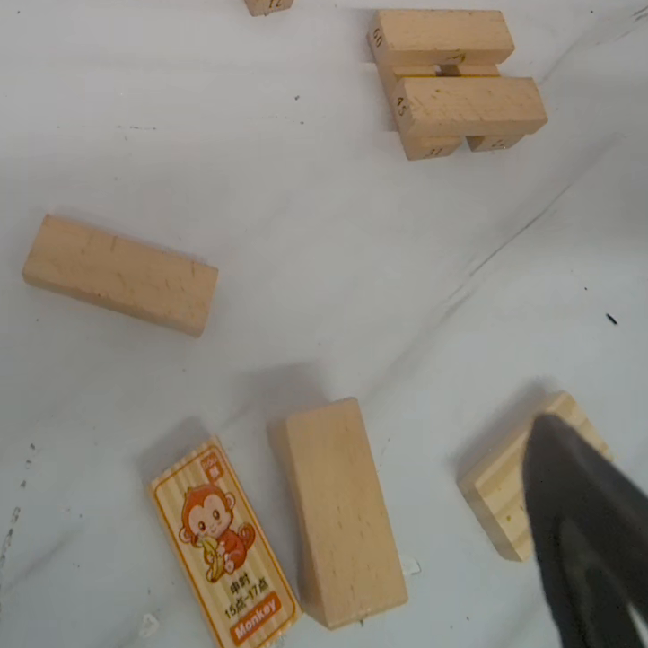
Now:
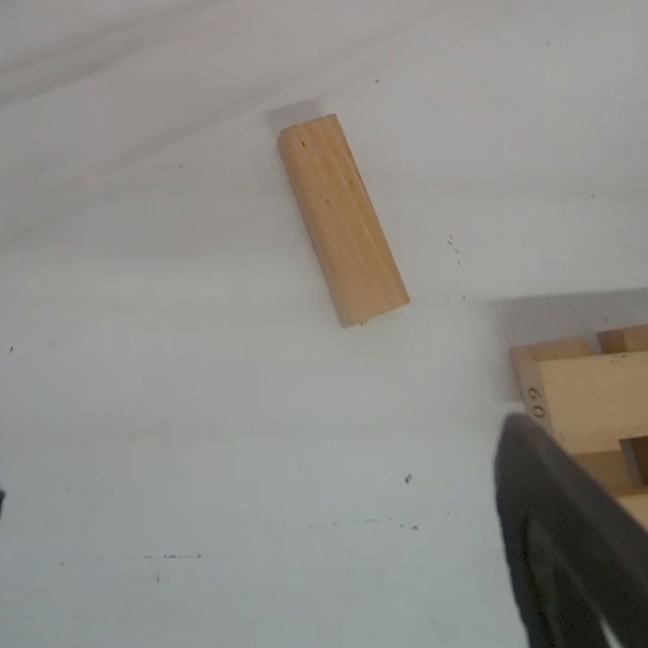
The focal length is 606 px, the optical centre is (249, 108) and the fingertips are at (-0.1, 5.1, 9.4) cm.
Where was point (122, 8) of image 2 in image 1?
out of view
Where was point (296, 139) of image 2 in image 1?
out of view
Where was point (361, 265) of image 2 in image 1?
out of view
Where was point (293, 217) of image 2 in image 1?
out of view
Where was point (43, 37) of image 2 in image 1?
out of view
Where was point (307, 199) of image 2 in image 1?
out of view
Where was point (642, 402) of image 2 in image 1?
[444, 33]
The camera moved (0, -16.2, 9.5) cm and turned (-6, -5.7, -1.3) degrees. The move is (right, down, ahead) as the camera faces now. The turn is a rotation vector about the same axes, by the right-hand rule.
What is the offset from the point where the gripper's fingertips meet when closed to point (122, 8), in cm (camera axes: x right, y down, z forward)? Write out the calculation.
In image 1: out of view, so can't triangulate
Depth by eye: about 27.5 cm
Right of the camera: about -5.7 cm
Down from the camera: about -4.2 cm
From the fingertips = (right, down, depth) - fingertips = (-5.7, -4.2, 27.5) - (-0.1, 5.1, 9.4) = (-5.6, -9.3, 18.1) cm
Would closing now pinch that exact spot? no
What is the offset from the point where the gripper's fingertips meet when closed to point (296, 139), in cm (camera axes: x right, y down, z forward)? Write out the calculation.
In image 1: out of view, so can't triangulate
Depth by eye: about 24.5 cm
Right of the camera = (x - centre x) * depth / focal length = (296 - 249) * 24.5 / 606 = 1.9 cm
Down from the camera = (y - centre y) * depth / focal length = (139 - 108) * 24.5 / 606 = 1.3 cm
From the fingertips = (right, down, depth) - fingertips = (1.9, 1.3, 24.5) - (-0.1, 5.1, 9.4) = (2.0, -3.8, 15.1) cm
Would closing now pinch that exact spot? no
